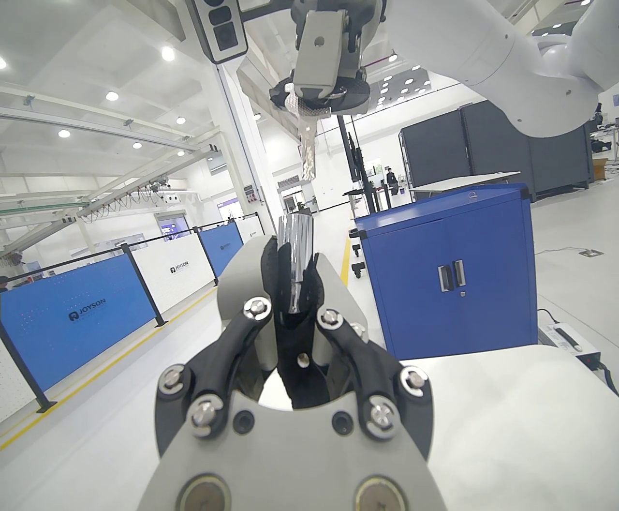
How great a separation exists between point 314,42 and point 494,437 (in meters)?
0.468

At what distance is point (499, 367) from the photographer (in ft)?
1.260

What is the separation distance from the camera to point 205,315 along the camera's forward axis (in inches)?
117.66

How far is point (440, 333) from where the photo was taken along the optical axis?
1.002 meters

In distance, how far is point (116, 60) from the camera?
3760mm

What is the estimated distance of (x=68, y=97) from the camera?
151.85 inches

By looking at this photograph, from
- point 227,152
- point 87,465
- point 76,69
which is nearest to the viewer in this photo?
point 87,465

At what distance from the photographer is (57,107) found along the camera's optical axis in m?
3.727

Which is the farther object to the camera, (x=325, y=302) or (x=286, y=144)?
(x=286, y=144)

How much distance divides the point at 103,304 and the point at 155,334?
0.689 meters

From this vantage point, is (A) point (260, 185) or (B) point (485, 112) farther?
(A) point (260, 185)

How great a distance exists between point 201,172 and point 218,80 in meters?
2.363

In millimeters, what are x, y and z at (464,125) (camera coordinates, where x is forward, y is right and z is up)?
(3384, 2580, 2051)

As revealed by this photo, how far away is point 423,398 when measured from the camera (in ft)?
0.217

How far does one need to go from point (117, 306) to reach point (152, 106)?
4744 mm

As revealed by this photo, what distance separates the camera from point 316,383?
0.106 meters

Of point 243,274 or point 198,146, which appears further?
point 198,146

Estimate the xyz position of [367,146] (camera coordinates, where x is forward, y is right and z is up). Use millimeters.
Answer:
(6187, 1927, 3047)

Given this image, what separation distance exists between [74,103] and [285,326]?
608.9 cm

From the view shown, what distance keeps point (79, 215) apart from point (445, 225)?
753.4 centimetres

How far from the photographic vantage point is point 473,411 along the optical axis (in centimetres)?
33.0

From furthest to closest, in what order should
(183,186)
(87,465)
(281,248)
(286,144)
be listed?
1. (286,144)
2. (183,186)
3. (87,465)
4. (281,248)

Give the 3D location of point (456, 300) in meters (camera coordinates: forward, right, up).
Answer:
(0.945, 0.671, -0.169)
